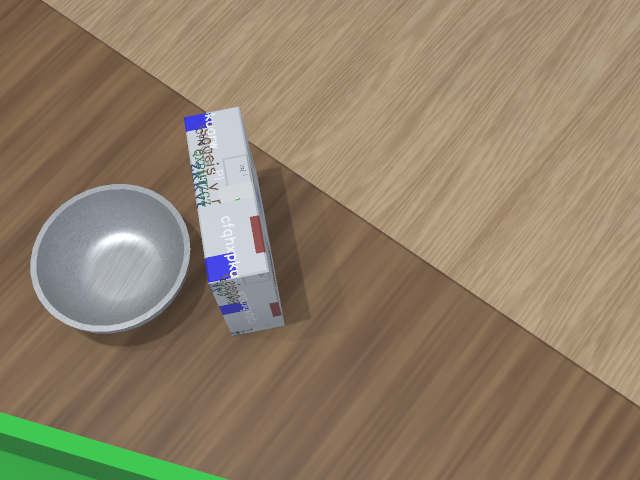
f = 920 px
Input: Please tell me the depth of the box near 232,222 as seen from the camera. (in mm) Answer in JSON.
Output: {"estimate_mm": 413}
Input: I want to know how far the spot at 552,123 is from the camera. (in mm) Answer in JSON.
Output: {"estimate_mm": 1237}
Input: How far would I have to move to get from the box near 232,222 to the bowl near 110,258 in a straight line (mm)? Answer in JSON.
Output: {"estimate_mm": 102}
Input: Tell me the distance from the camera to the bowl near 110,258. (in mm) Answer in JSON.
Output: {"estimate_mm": 485}
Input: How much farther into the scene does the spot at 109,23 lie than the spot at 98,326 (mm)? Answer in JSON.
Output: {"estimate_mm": 910}
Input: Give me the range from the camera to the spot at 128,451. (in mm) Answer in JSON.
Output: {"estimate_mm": 370}
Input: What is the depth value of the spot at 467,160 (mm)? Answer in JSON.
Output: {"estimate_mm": 1221}
